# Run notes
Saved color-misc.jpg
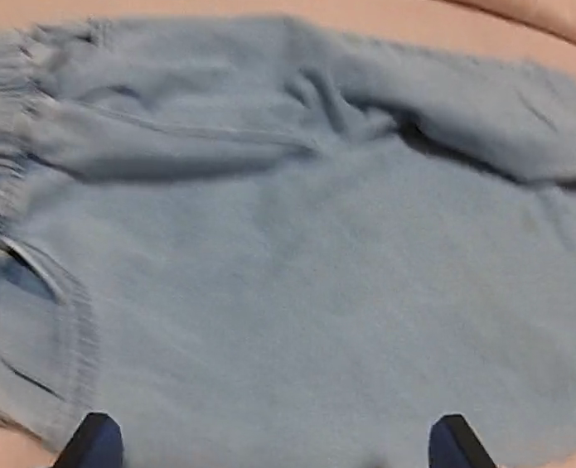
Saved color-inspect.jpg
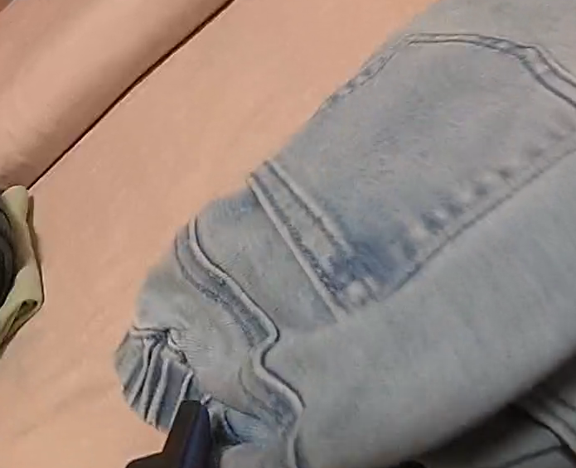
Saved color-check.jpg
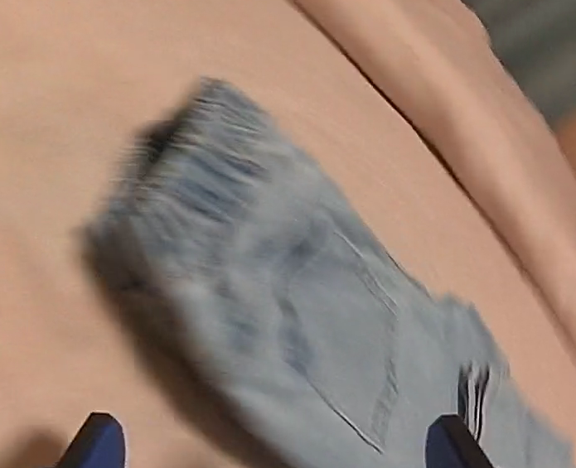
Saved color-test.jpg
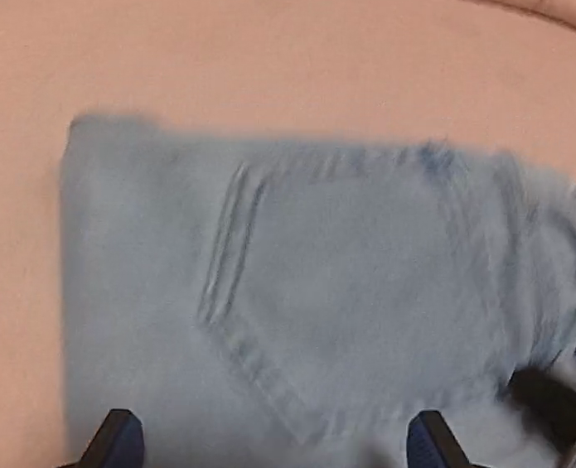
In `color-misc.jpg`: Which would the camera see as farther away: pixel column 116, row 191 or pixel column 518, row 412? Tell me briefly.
I'd go with pixel column 116, row 191.
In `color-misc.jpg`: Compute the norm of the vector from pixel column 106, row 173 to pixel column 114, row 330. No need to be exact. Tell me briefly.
~0.07 metres
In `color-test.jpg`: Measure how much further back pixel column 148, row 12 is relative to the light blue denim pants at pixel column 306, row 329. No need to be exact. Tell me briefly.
Pixel column 148, row 12 sits 0.18 metres further back.
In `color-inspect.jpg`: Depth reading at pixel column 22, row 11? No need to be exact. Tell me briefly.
It's about 0.83 metres away.
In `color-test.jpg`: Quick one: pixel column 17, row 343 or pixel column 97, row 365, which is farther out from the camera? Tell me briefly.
The more distant is pixel column 17, row 343.
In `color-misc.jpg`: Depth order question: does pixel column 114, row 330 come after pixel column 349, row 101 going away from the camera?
No
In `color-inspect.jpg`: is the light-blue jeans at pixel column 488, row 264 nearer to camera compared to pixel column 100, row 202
Yes
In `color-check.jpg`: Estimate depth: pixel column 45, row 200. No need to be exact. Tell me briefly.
0.17 metres from the camera.
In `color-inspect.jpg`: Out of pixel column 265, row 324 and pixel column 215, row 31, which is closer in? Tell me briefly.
That would be pixel column 265, row 324.
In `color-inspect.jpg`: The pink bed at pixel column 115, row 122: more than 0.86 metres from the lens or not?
No
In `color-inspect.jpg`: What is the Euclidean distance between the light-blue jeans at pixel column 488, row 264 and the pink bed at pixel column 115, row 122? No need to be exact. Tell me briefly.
About 0.37 metres.
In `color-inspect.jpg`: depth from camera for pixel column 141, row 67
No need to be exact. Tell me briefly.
The camera is 0.46 metres from pixel column 141, row 67.
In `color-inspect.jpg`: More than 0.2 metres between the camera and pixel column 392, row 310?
No
